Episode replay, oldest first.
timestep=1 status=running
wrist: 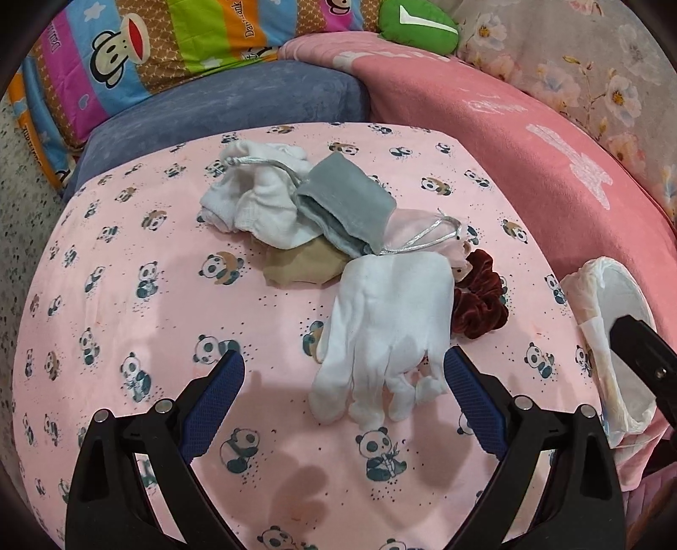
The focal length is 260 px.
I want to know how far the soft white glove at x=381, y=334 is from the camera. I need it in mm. approximately 141 mm
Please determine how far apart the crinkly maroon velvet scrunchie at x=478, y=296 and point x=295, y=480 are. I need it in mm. approximately 174 mm
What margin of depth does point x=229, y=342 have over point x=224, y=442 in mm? approximately 35 mm
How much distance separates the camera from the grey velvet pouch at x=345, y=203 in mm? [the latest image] approximately 179 mm
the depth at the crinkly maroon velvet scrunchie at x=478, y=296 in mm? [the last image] approximately 173 mm
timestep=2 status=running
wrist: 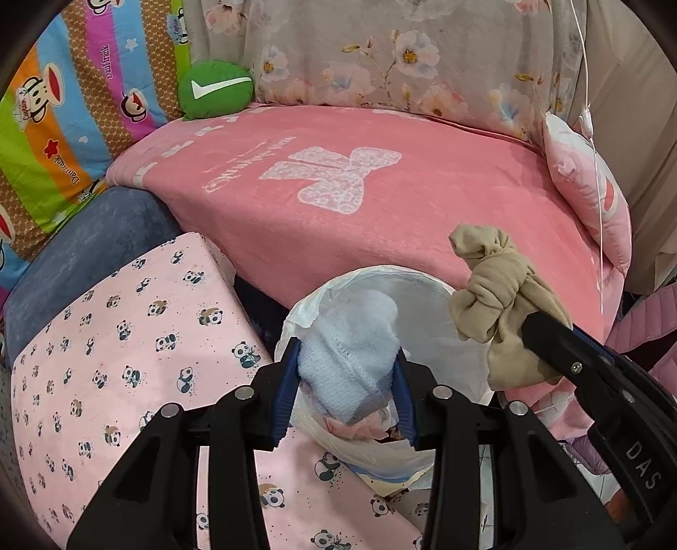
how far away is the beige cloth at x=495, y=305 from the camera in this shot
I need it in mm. approximately 112 mm
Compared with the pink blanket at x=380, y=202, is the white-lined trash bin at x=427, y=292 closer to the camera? yes
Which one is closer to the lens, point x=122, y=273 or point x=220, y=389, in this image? point x=220, y=389
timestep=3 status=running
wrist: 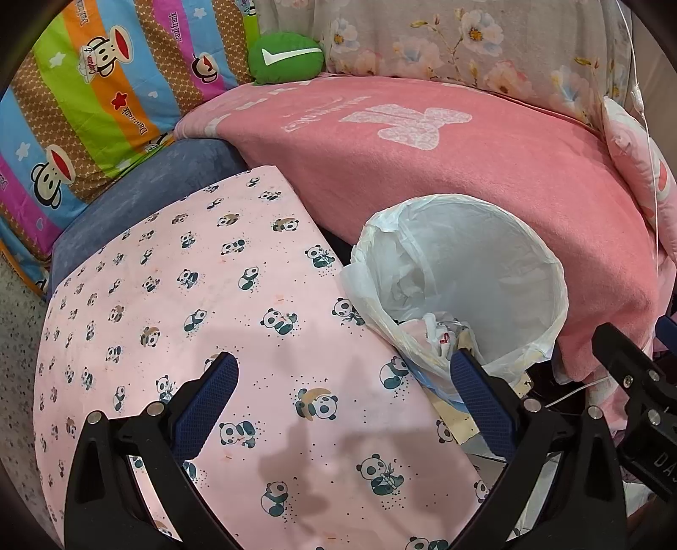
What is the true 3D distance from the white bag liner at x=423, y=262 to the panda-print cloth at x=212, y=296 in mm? approximately 301 mm
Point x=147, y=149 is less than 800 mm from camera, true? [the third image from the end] yes
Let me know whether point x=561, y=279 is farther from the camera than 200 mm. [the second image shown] yes
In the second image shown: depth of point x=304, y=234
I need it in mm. approximately 387 mm
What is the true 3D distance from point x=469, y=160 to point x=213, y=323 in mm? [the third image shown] approximately 412 mm
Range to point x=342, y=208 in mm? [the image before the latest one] approximately 388 mm
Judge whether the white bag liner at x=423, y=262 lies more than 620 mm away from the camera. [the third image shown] no
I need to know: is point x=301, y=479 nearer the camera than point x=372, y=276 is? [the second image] yes
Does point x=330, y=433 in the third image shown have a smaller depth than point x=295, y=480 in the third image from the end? no
